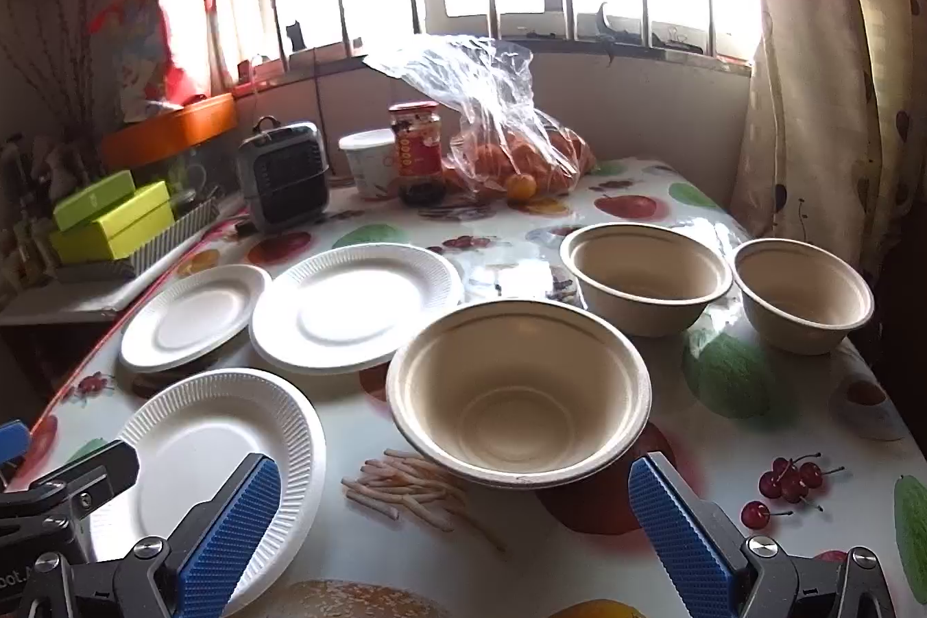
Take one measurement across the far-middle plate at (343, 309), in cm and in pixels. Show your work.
Physical span ≈ 17.3 cm
Edge pixels: (251, 337), (458, 276)
Span in the image = √((458 - 251)² + (337 - 276)²) = 216 px
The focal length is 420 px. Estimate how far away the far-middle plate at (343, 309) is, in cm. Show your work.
Distance from the camera = focal length × physical span / span in the image = 420 × 17.3 / 216 = 33.6 cm
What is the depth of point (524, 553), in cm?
17.5
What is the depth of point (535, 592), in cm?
15.9
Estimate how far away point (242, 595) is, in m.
0.15
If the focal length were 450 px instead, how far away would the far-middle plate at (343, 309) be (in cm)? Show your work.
Distance from the camera = focal length × physical span / span in the image = 450 × 17.3 / 216 = 36.0 cm
